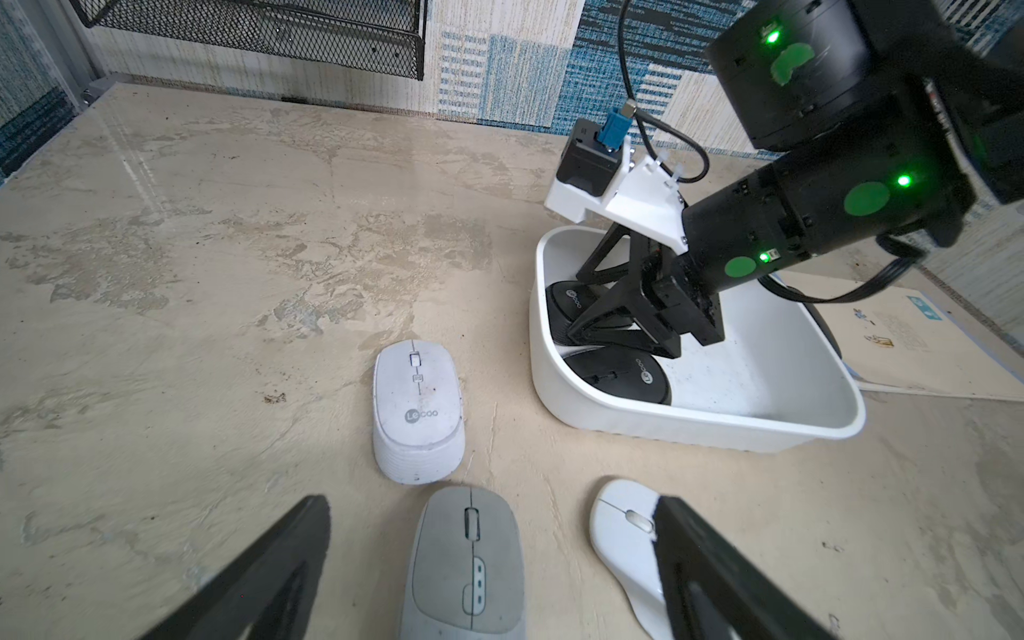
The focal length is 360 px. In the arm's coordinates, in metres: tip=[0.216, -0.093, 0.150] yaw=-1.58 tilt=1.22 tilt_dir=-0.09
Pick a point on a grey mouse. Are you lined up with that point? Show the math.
Grey mouse: pixel (467, 574)
Going straight down, the gripper lands at: (453, 578)
Gap right in the image ≈ 0.007 m
Gap up in the image ≈ 0.002 m
Image right, in the arm's axes = (cos(yaw), sin(yaw)) = (cos(-1.58), sin(-1.58)) = (-0.009, -1.000)
Image up, in the arm's axes = (-sin(yaw), cos(yaw)) = (1.000, -0.009)
Move = gap right × image right + gap up × image up = 0.007 × (-0.009, -1.000) + 0.002 × (1.000, -0.009) = (0.002, -0.007) m
Goal = tip + move = (0.216, -0.093) + (0.002, -0.007) = (0.218, -0.100) m
Length of the move = √(0.002² + (-0.007)²) = 0.007 m
Lined up (within 0.02 m)? 0.007 < 0.02, so yes
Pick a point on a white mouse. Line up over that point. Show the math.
White mouse: pixel (417, 396)
Going straight down, the gripper lands at: (453, 578)
Gap right in the image ≈ -0.030 m
Gap up in the image ≈ 0.089 m
Image right, in the arm's axes = (cos(yaw), sin(yaw)) = (cos(-1.58), sin(-1.58)) = (-0.009, -1.000)
Image up, in the arm's axes = (-sin(yaw), cos(yaw)) = (1.000, -0.009)
Move = gap right × image right + gap up × image up = -0.030 × (-0.009, -1.000) + 0.089 × (1.000, -0.009) = (0.089, 0.029) m
Goal = tip + move = (0.216, -0.093) + (0.089, 0.029) = (0.305, -0.064) m
Length of the move = √(0.089² + 0.029²) = 0.094 m
Lined up to begin with (within 0.02 m)? 0.094 ≥ 0.02, so no
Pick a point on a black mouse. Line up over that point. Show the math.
Black mouse: pixel (624, 372)
Going straight down, the gripper lands at: (453, 578)
Gap right in the image ≈ 0.116 m
Gap up in the image ≈ 0.120 m
Image right, in the arm's axes = (cos(yaw), sin(yaw)) = (cos(-1.58), sin(-1.58)) = (-0.009, -1.000)
Image up, in the arm's axes = (-sin(yaw), cos(yaw)) = (1.000, -0.009)
Move = gap right × image right + gap up × image up = 0.116 × (-0.009, -1.000) + 0.120 × (1.000, -0.009) = (0.119, -0.117) m
Goal = tip + move = (0.216, -0.093) + (0.119, -0.117) = (0.335, -0.210) m
Length of the move = √(0.119² + (-0.117)²) = 0.167 m
Lined up to begin with (within 0.02 m)? 0.167 ≥ 0.02, so no
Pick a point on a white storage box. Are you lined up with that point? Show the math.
White storage box: pixel (766, 392)
Going straight down, the gripper lands at: (453, 578)
Gap right in the image ≈ 0.271 m
Gap up in the image ≈ 0.137 m
Image right, in the arm's axes = (cos(yaw), sin(yaw)) = (cos(-1.58), sin(-1.58)) = (-0.009, -1.000)
Image up, in the arm's axes = (-sin(yaw), cos(yaw)) = (1.000, -0.009)
Move = gap right × image right + gap up × image up = 0.271 × (-0.009, -1.000) + 0.137 × (1.000, -0.009) = (0.135, -0.272) m
Goal = tip + move = (0.216, -0.093) + (0.135, -0.272) = (0.351, -0.365) m
Length of the move = √(0.135² + (-0.272)²) = 0.304 m
Lined up (within 0.02 m)? 0.304 ≥ 0.02, so no
